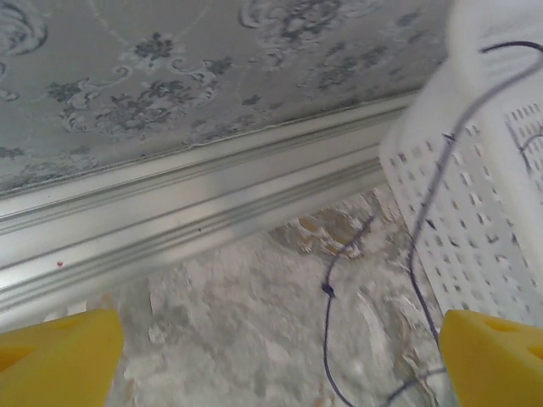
**Question:** Would shifting the gripper to the left, as the camera sees it, shrink its sideways misalignment with the wallpaper at pixel (x=110, y=82)?
Options: yes | no
**Answer:** yes

**Question:** Would the lens need a shorter focus distance for the small knot at pixel (x=325, y=286) than for the wallpaper at pixel (x=110, y=82)?
Options: no | yes
**Answer:** no

**Question:** If a flashlight at the small knot at pixel (x=325, y=286) were aimed straight at the wallpaper at pixel (x=110, y=82), which way across the photo would its beam point, right or left?
Options: left | right
**Answer:** left

**Question:** If y coordinates were measured upward from the bottom edge of the photo, which of the wallpaper at pixel (x=110, y=82) or the small knot at pixel (x=325, y=286) would have the larger y?
Options: the wallpaper | the small knot
**Answer:** the wallpaper

**Question:** From the point of view of a person staring straight into this camera, is the white basket at pixel (x=472, y=254) toward their right or left?
Options: left | right
**Answer:** left

